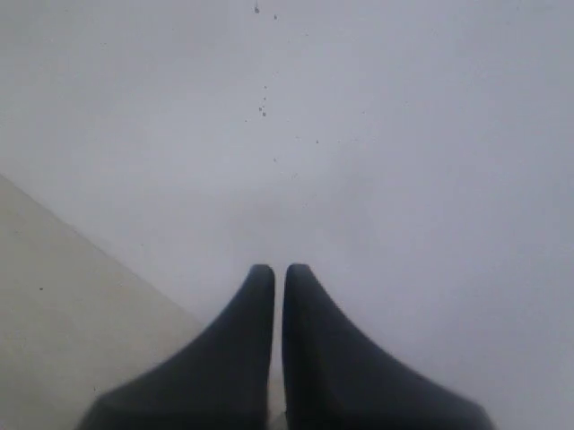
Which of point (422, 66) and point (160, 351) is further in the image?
point (422, 66)

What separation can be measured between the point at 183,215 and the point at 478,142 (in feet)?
1.593

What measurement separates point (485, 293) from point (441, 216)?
0.192 meters

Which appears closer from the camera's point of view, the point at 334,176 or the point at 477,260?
the point at 334,176

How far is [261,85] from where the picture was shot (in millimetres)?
623

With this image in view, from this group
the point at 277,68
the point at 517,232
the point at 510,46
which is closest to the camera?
the point at 277,68

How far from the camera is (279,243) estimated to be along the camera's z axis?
0.703 metres

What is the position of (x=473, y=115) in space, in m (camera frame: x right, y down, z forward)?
(0.303, -0.128, 0.687)

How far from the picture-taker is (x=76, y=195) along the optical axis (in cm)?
63.1

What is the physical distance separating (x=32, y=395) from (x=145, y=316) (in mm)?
231

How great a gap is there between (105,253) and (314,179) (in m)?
0.340

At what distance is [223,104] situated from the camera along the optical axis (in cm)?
62.3

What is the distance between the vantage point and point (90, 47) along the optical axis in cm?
57.6

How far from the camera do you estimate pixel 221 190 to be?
66.2 cm

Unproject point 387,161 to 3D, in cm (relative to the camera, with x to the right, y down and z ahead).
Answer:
(16.9, -5.5, 69.0)

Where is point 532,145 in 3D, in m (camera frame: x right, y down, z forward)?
(0.416, -0.083, 0.723)

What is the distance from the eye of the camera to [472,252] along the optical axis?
0.770 meters

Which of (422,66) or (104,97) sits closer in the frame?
(104,97)

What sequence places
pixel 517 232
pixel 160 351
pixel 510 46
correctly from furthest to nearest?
1. pixel 517 232
2. pixel 510 46
3. pixel 160 351

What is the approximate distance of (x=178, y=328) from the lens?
2.127 ft

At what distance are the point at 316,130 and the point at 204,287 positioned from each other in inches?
12.22

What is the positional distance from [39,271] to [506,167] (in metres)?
0.708

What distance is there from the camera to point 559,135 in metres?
0.726
